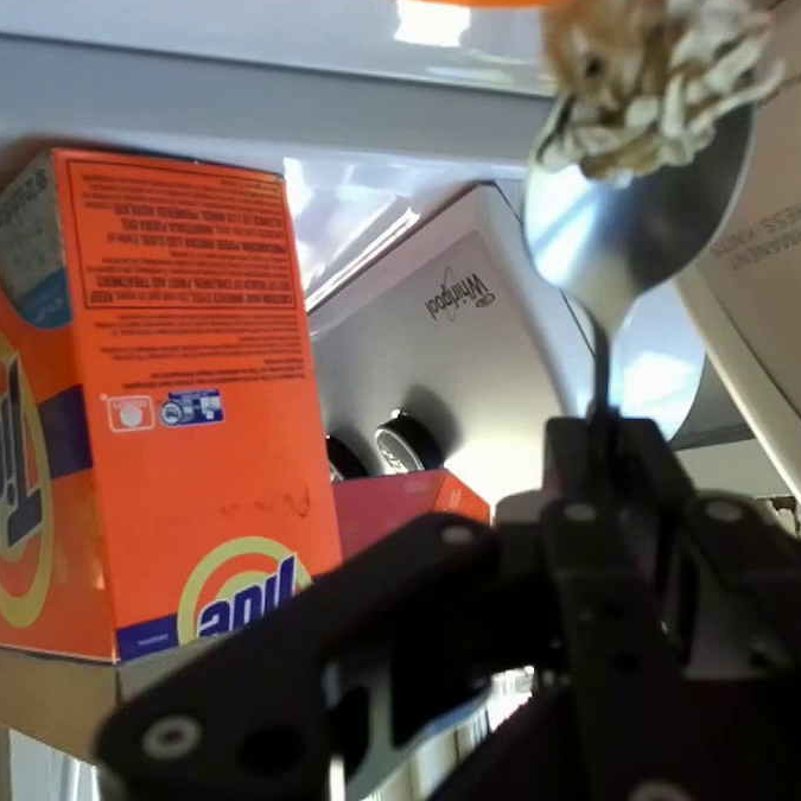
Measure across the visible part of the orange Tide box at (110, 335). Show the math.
True span ≈ 17.9 cm
Opposite edges: (81, 151), (161, 650)
Span in the image = √((161 − 81)² + (650 − 151)²) = 505 px
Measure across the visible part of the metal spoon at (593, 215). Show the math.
True span ≈ 3.0 cm
Opposite edges: (529, 177), (682, 268)
Span in the image = √((682 − 529)² + (268 − 177)²) = 178 px
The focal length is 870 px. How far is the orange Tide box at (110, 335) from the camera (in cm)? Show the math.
Depth = focal length × true span ÷ span in the image = 870 × 17.9 ÷ 505 = 30.8 cm
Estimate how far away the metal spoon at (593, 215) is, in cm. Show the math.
Depth = focal length × true span ÷ span in the image = 870 × 3.0 ÷ 178 = 14.7 cm
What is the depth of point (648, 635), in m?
0.092
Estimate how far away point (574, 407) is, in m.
0.430
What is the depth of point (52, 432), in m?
0.321
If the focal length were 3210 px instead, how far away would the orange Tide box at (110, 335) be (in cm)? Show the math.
Depth = focal length × true span ÷ span in the image = 3210 × 17.9 ÷ 505 = 113.8 cm
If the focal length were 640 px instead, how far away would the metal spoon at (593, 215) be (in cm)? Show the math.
Depth = focal length × true span ÷ span in the image = 640 × 3.0 ÷ 178 = 10.8 cm
